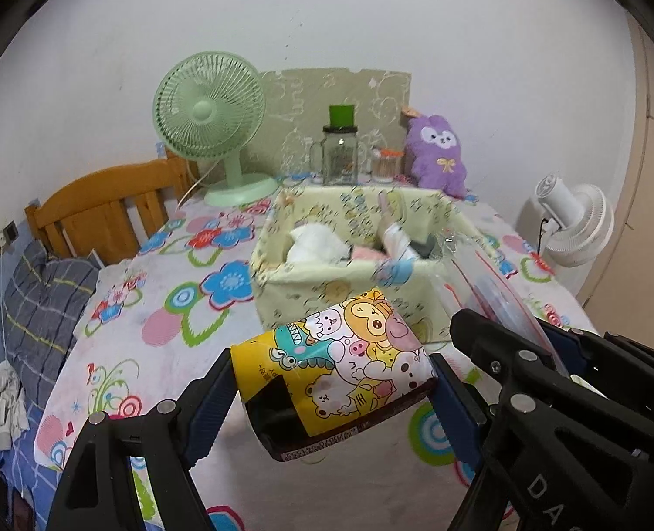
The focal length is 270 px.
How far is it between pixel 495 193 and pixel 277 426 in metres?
0.868

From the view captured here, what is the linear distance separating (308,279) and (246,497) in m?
0.165

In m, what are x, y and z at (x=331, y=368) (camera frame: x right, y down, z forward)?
(0.002, 0.038, 0.095)

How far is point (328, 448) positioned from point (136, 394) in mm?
189

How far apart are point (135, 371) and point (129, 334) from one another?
6.2 cm

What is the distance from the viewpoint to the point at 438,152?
0.526 m

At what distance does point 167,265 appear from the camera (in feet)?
1.182

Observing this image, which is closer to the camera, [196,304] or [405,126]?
[196,304]

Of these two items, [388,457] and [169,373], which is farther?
[169,373]

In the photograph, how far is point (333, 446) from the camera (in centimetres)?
16.5

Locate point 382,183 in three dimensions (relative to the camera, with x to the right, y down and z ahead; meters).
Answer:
(0.131, -0.195, 0.606)

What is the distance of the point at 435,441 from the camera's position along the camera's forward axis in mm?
160

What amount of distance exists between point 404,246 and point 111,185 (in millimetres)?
860

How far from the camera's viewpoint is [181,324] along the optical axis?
0.266 m

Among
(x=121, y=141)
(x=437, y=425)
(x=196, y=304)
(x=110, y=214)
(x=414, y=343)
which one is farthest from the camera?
(x=110, y=214)

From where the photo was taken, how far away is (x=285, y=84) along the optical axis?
53.8cm

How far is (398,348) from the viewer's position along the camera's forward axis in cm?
10.0

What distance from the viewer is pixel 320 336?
0.103 meters

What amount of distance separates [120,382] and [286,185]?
523 mm

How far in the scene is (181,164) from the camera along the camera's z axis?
593 mm

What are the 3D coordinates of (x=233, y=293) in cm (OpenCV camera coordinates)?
(-11.2, 3.3, 30.7)

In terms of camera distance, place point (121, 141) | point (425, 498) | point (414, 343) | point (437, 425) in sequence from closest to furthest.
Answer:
point (414, 343) → point (425, 498) → point (437, 425) → point (121, 141)

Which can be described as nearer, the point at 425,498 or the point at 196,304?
the point at 425,498
